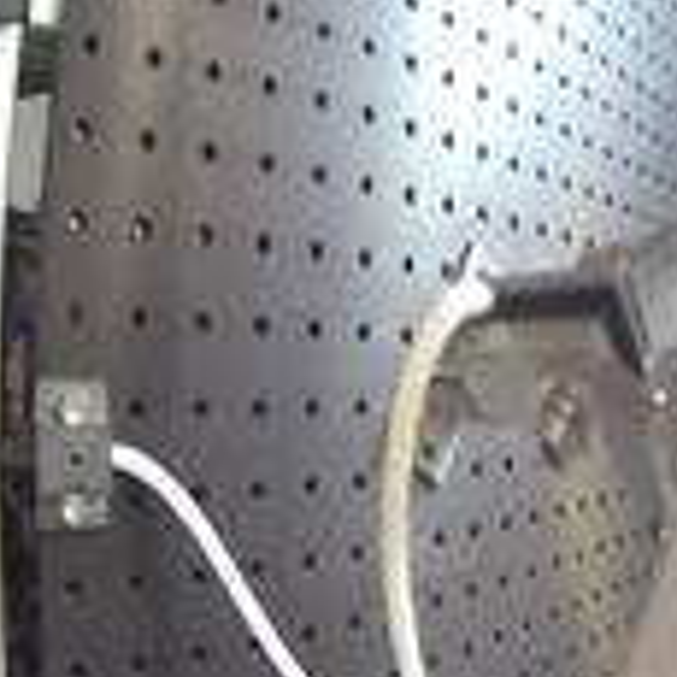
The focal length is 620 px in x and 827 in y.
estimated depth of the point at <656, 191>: 416 millimetres
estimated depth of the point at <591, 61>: 371 millimetres
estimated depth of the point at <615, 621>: 390 millimetres
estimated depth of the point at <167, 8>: 218 millimetres
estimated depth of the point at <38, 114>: 546 millimetres
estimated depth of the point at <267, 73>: 242 millimetres
